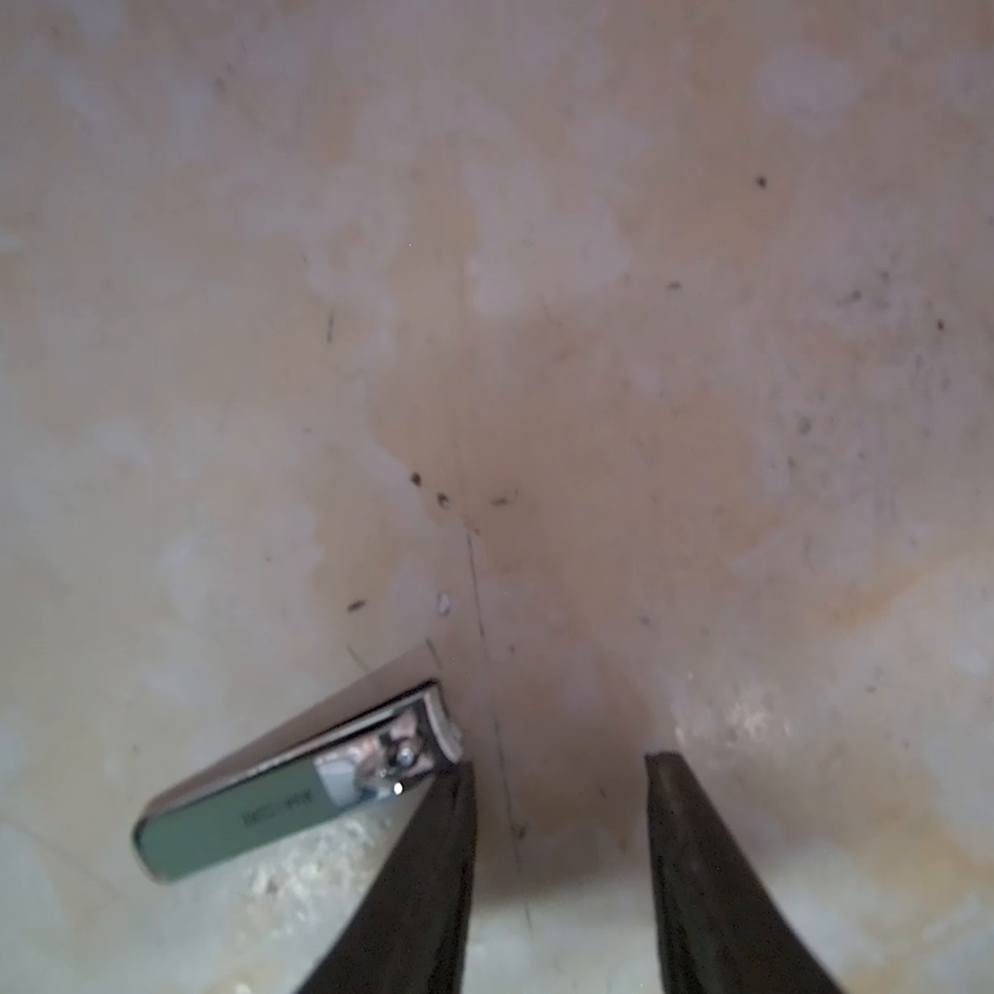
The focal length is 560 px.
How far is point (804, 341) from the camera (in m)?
0.102
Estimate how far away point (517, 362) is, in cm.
9.9
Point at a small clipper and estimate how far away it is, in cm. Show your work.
Pixel: (327, 764)
Opposite edges: (138, 856), (443, 703)
Size in pixels = sqrt((443 - 138)^2 + (856 - 703)^2) = 341 px
Real size: about 5.9 cm
Depth = focal length * real size / size in pixels = 560 * 5.9 / 341 = 9.7 cm
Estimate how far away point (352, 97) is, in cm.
9.5
